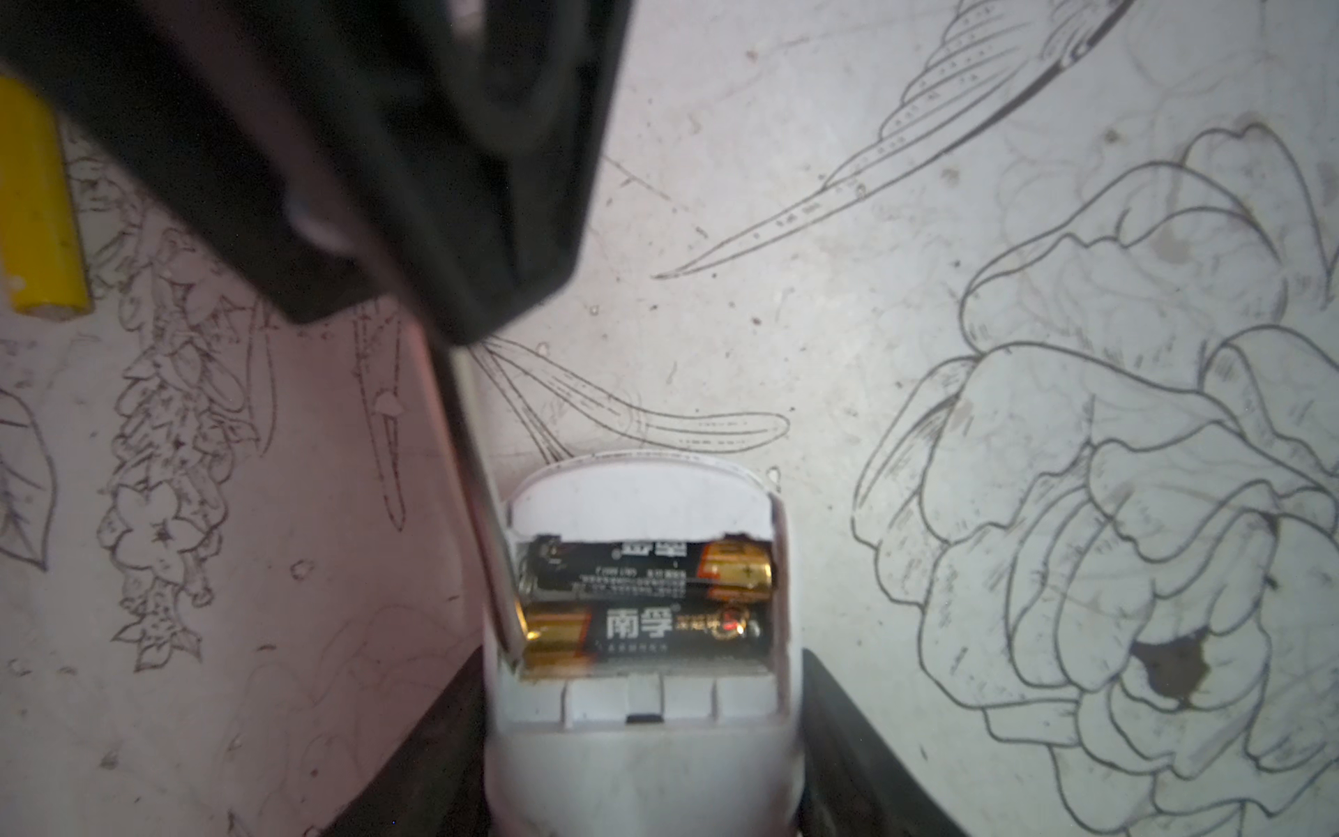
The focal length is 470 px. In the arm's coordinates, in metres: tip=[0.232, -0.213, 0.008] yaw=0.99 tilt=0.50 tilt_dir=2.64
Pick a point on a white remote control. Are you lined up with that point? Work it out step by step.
White remote control: pixel (637, 768)
Spot straight below the gripper: (639, 681)
Error right in the image ≈ 0.001 m
Error up in the image ≈ -0.007 m
Image right, in the arm's axes = (cos(yaw), sin(yaw)) = (cos(0.99), sin(0.99)) = (0.549, 0.836)
Image up, in the arm's axes = (-sin(yaw), cos(yaw)) = (-0.836, 0.549)
Move = error right * image right + error up * image up = 0.001 * (0.549, 0.836) + (-0.007) * (-0.836, 0.549) = (0.006, -0.003) m
Goal = tip + move = (0.232, -0.213) + (0.006, -0.003) = (0.238, -0.216) m
Length of the move = sqrt(0.006^2 + (-0.003)^2) = 0.007 m
Lined up (within 0.02 m)? 0.007 < 0.02, so yes
